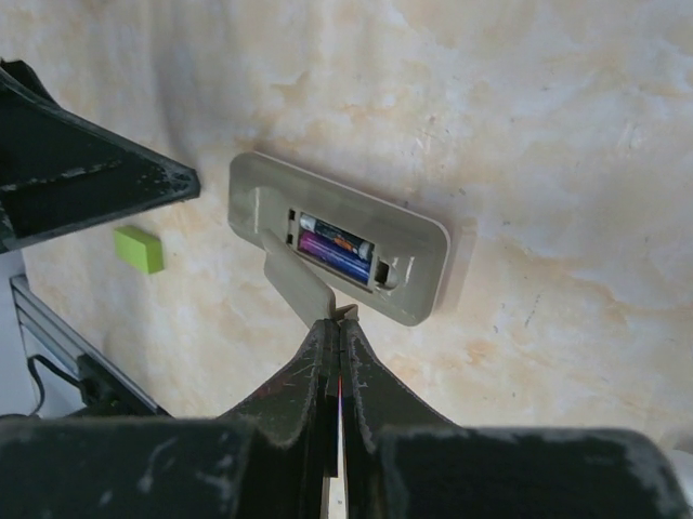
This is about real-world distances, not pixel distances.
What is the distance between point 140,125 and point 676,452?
35.5cm

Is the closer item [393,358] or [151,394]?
[393,358]

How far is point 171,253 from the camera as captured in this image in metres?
0.356

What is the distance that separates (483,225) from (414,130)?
0.050 meters

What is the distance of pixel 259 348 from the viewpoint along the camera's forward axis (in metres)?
0.316

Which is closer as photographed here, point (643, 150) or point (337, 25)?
point (643, 150)

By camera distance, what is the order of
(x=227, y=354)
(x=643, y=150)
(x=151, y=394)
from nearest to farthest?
(x=643, y=150) < (x=227, y=354) < (x=151, y=394)

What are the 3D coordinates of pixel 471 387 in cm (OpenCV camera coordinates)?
(5.8, 6.0, 21.7)

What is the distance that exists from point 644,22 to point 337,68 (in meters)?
0.123

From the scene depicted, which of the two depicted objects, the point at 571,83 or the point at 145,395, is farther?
the point at 145,395

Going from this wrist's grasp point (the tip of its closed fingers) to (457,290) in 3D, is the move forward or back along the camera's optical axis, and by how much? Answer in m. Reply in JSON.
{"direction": "forward", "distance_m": 0.059}

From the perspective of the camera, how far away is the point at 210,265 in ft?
1.070

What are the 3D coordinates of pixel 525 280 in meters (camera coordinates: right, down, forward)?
(0.072, 0.008, 0.186)

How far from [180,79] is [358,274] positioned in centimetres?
17.9

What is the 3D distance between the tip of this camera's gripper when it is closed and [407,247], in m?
0.063

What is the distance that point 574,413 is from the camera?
0.188 m

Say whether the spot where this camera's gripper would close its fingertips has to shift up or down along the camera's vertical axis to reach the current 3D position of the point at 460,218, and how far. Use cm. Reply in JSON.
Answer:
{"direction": "up", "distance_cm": 3.9}

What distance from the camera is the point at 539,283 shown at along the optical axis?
0.602 feet

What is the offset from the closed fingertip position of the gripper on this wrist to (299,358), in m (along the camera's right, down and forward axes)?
(-0.008, 0.001, -0.042)

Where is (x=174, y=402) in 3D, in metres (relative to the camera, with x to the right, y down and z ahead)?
(-0.155, 0.130, 0.424)

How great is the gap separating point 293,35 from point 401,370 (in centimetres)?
17.5

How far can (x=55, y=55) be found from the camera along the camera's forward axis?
38.9cm

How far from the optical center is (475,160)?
186mm

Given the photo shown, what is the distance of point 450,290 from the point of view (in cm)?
20.9

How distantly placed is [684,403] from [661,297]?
0.040 meters

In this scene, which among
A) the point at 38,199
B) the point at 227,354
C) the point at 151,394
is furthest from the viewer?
the point at 151,394

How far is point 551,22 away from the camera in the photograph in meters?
0.157
